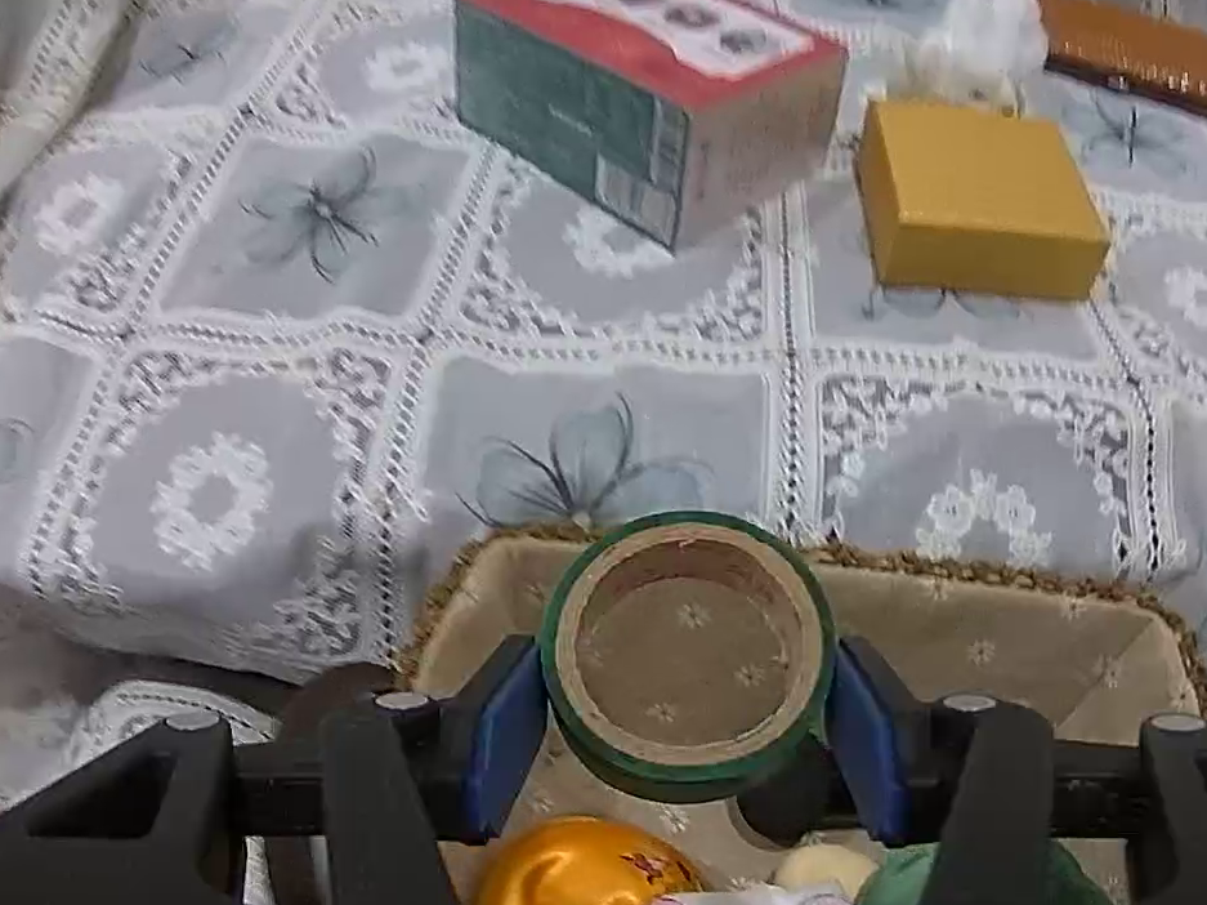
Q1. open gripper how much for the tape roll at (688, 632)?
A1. 4.5 cm.

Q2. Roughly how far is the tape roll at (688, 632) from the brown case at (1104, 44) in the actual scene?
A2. 48.4 cm.

